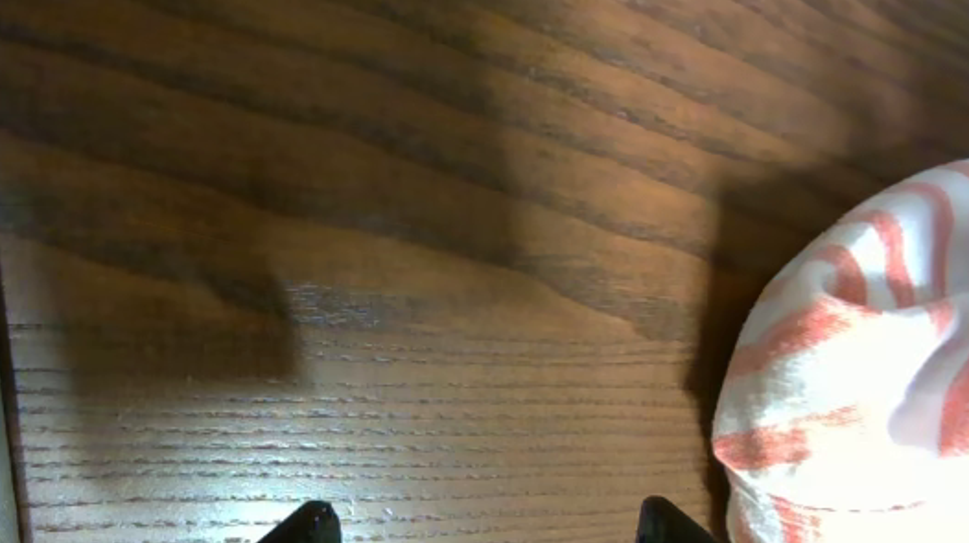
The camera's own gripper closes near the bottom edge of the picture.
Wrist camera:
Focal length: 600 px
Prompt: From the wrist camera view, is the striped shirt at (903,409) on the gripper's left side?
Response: no

